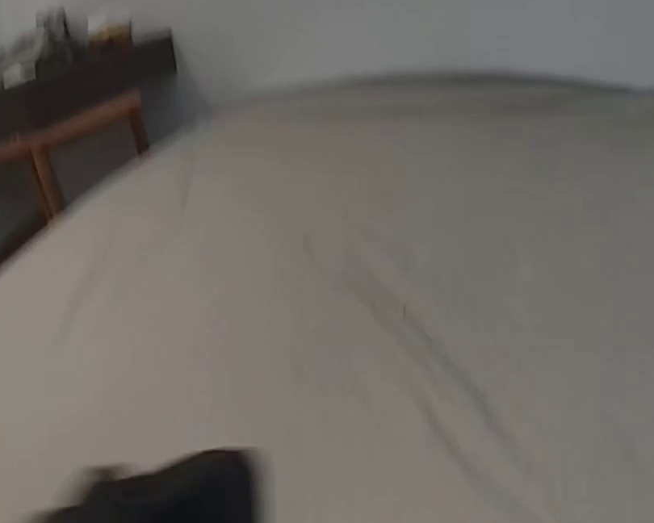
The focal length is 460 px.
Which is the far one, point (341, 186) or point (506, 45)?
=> Point (506, 45)
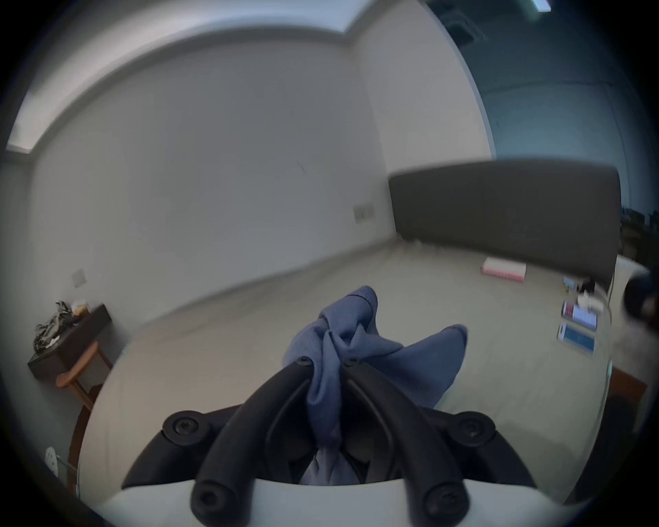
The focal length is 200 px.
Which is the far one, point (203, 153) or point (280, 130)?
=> Point (280, 130)
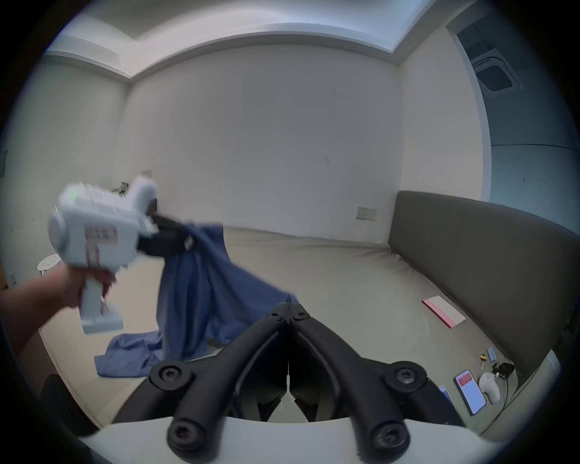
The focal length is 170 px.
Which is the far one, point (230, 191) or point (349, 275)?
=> Point (230, 191)
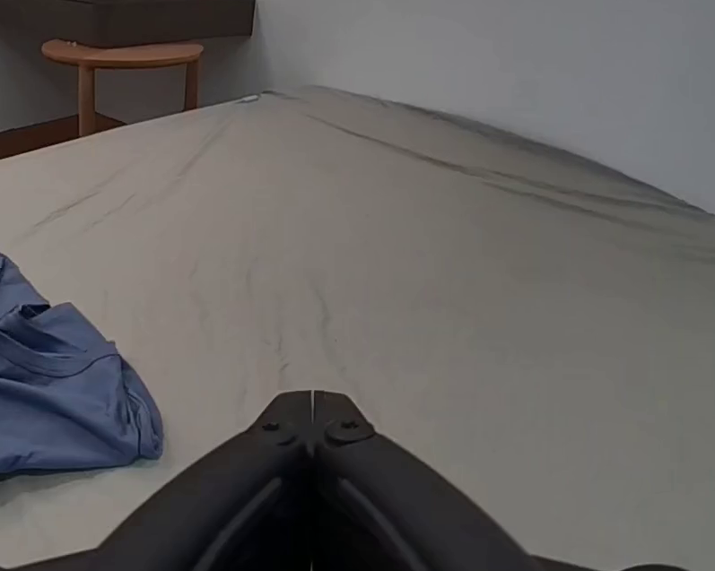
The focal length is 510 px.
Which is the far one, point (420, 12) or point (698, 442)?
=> Point (420, 12)
